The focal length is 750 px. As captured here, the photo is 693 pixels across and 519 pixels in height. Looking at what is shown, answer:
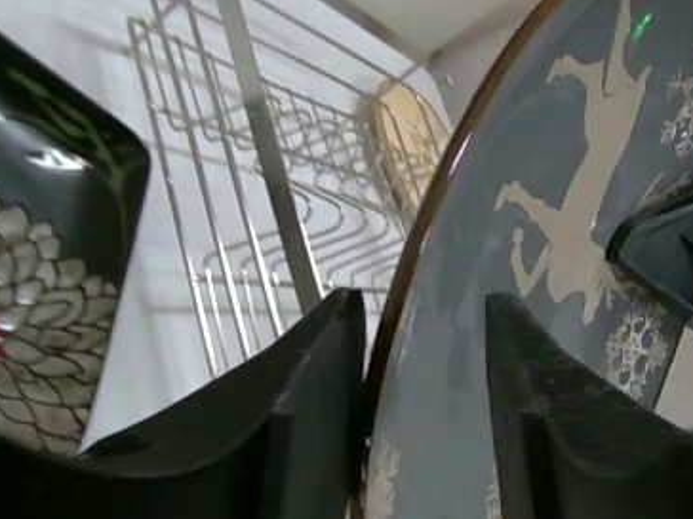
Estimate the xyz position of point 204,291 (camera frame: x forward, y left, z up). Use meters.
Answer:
(0.462, 0.083, -0.019)

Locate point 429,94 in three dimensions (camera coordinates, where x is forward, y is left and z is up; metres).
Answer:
(0.980, -0.111, 0.221)

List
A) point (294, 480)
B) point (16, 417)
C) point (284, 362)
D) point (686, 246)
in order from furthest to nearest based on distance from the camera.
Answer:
point (16, 417)
point (686, 246)
point (284, 362)
point (294, 480)

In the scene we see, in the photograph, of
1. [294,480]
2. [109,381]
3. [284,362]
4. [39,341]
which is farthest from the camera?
[109,381]

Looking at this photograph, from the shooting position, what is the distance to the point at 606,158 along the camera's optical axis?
0.677 ft

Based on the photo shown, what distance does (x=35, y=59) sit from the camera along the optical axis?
1.267 ft

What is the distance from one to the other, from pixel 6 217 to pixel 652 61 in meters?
0.291

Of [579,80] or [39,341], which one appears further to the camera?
[39,341]

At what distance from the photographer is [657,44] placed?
20.0 cm

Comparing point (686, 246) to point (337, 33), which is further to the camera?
point (337, 33)

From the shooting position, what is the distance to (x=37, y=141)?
0.386m

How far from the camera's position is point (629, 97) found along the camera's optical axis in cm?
20.3

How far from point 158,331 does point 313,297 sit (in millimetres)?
87

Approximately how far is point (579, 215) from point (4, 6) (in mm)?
352

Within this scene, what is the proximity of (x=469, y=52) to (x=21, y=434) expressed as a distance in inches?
35.09

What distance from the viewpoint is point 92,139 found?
40.6 centimetres

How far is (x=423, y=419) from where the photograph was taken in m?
0.141

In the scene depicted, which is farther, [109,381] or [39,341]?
[109,381]

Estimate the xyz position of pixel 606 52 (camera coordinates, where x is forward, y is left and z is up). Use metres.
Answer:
(0.182, -0.067, 0.053)

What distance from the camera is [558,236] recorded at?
0.191 m

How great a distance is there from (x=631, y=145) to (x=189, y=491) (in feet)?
0.648

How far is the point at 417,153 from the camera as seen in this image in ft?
2.668

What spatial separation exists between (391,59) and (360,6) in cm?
7.6
